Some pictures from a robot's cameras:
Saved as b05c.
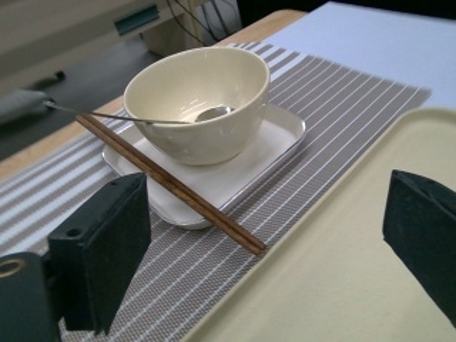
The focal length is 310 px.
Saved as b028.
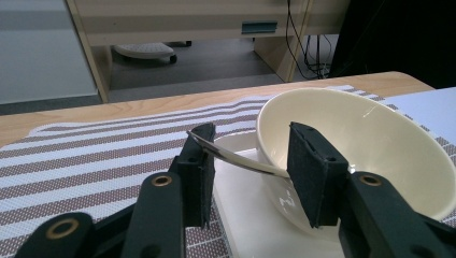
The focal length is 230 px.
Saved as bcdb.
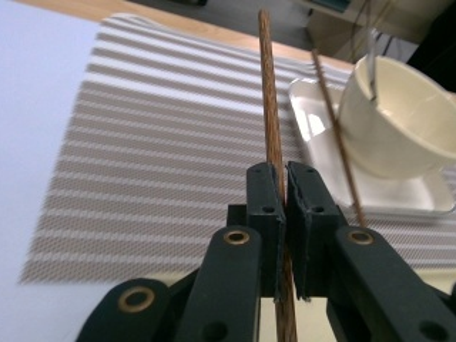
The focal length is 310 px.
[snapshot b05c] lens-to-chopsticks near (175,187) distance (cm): 23
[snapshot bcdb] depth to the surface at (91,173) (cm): 20
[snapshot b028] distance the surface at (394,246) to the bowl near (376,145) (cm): 17
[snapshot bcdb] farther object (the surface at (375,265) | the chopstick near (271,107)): chopstick near (271,107)
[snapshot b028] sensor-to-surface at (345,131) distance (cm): 20
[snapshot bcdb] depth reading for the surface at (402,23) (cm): 139
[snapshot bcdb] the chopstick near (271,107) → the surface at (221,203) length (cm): 8
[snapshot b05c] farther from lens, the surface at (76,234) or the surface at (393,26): surface at (393,26)
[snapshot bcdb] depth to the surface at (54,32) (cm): 27
